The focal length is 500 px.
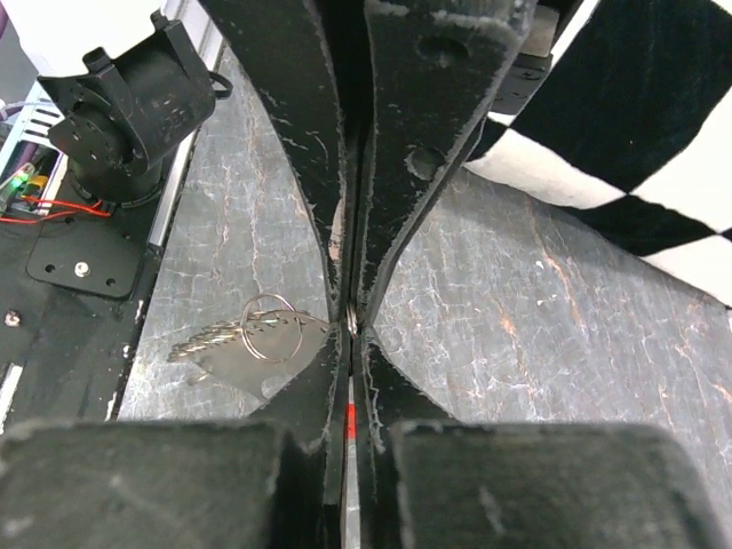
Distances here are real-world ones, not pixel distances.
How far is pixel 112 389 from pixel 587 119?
1.404 feet

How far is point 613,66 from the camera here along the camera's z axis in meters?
0.391

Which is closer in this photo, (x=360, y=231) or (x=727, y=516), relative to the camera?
(x=360, y=231)

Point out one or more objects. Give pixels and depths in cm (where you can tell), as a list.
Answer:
- red keyring (350, 419)
- black-and-white checkered cushion (676, 137): 43.1 cm

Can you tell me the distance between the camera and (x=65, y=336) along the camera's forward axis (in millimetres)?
335

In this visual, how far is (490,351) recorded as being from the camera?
481 millimetres

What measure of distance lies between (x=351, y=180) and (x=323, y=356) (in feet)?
0.133

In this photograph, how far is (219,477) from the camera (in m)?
0.031

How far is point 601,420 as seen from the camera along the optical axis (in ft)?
1.664

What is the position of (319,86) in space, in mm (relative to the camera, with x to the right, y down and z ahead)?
(-8, -34, 88)

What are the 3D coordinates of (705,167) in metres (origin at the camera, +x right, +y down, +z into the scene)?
(0.313, -0.099, 0.458)

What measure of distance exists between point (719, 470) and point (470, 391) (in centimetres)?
33.1

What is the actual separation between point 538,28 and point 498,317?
16.44 inches

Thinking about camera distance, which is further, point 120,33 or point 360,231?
point 120,33

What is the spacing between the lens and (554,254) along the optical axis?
1.871ft

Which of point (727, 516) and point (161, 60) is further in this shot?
point (727, 516)

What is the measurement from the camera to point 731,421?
0.590 m

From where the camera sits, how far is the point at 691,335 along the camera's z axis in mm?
619
